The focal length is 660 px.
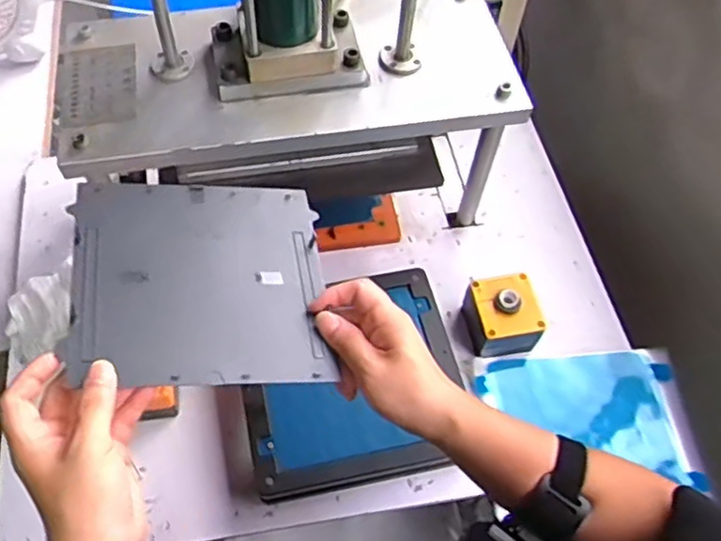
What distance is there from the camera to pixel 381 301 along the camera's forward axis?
0.483 m

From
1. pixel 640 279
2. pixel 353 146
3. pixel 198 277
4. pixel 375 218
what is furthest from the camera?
pixel 640 279

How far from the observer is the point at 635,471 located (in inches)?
18.98

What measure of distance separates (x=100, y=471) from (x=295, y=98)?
44.6 cm

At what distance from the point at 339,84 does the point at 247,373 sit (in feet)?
1.190

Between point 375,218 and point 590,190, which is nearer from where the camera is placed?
point 375,218

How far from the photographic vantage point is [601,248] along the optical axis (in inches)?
42.38

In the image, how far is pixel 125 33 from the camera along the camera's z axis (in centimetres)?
74.3

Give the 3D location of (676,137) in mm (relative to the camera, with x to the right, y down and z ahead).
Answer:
(445, -188, 969)

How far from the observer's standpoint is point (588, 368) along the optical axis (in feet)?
2.677

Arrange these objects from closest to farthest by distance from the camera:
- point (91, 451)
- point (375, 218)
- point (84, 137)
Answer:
point (91, 451)
point (84, 137)
point (375, 218)

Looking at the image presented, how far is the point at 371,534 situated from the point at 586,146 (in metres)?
0.695

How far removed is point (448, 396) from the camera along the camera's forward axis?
0.475 meters

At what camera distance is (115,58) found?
2.339 ft

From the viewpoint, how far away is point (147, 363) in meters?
0.441

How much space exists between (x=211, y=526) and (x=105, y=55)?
518 millimetres

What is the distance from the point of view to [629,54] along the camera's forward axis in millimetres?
1017

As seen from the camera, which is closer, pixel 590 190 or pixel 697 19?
pixel 697 19

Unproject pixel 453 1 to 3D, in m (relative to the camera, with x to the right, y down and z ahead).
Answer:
(0.111, -0.322, 0.803)

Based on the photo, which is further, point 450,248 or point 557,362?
point 450,248

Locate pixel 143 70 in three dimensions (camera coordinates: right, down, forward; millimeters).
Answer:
(-237, -217, 709)

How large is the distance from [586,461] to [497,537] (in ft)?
0.272

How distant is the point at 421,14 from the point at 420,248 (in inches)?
11.44
